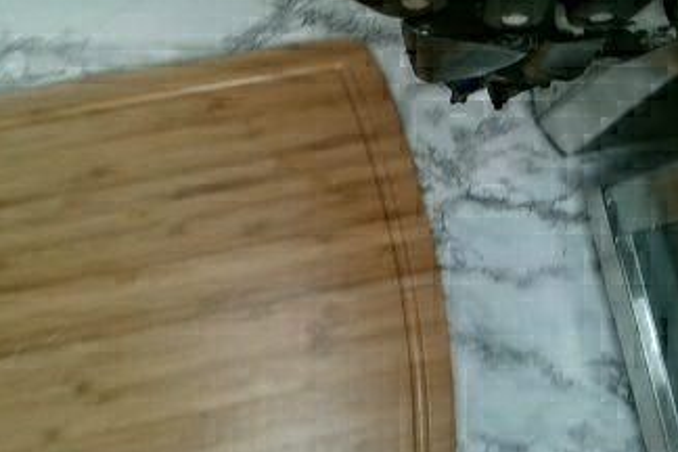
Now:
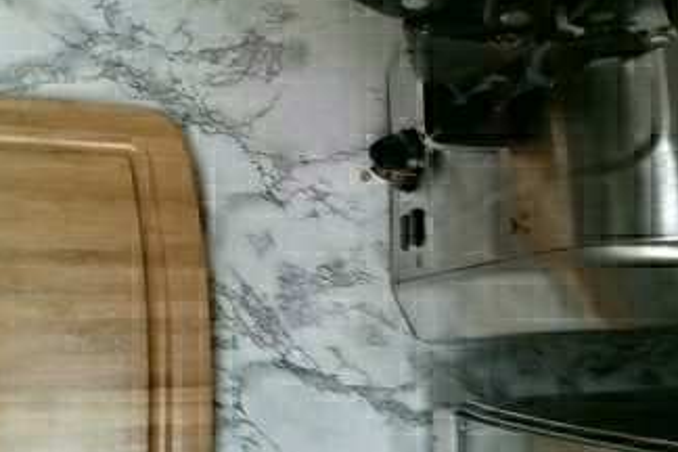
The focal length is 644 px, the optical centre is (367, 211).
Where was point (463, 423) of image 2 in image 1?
[609, 195]
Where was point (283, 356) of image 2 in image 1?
[467, 191]
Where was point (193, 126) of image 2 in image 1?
[371, 44]
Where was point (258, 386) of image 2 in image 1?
[454, 214]
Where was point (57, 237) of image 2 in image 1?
[307, 134]
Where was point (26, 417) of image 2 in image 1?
[316, 248]
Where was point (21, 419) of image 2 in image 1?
[314, 250]
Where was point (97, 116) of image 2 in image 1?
[311, 50]
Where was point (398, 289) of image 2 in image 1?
[544, 119]
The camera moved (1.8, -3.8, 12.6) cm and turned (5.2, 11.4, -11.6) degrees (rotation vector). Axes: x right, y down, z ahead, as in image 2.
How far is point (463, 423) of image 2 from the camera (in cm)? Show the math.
Same point in image 1: (609, 195)
Lens distortion: small
Corrected for the turn = (609, 195) rotated by (-5.2, -11.4, 11.6) degrees = (465, 287)
Disparity in y = 287 - 423 = -136 px
Pixels from centre = 287 - 211 = 76 px
Depth = (focal length · move down - pixels from centre · move ahead) / disparity = (644 · (-3.8) - 76 · 12.6) / (-136) = (-2447.2 - 957.6) / (-136) = -3404.8 / (-136) = 25.0 cm
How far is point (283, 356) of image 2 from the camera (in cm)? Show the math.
Same point in image 1: (467, 191)
Lens distortion: small
Corrected for the turn = (467, 191) rotated by (-5.2, -11.4, 11.6) degrees = (335, 257)
Disparity in y = 257 - 356 = -99 px
Pixels from centre = 257 - 211 = 46 px
Depth = (focal length · move down - pixels from centre · move ahead) / disparity = (644 · (-3.8) - 46 · 12.6) / (-99) = (-2447.2 - 579.6) / (-99) = -3026.8 / (-99) = 30.6 cm
